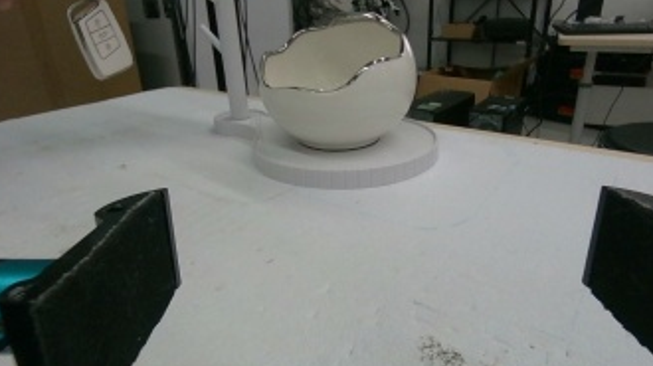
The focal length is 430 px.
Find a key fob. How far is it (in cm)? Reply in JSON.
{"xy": [99, 40], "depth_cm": 35.4}
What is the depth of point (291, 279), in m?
0.226
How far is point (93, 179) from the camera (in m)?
0.367
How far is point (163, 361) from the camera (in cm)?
17.9
